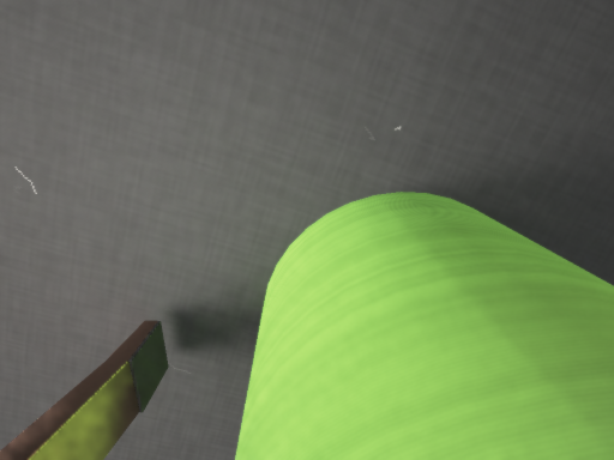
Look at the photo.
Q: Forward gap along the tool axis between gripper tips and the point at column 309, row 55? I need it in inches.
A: 0.3in
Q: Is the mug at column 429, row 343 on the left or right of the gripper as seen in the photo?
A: right
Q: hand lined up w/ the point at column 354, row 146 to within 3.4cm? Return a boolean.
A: false
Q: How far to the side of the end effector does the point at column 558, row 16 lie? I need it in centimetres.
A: right 6.7cm
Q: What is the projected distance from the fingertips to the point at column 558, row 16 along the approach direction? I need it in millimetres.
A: 9mm
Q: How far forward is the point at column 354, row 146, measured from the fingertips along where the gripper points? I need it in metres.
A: 0.008m
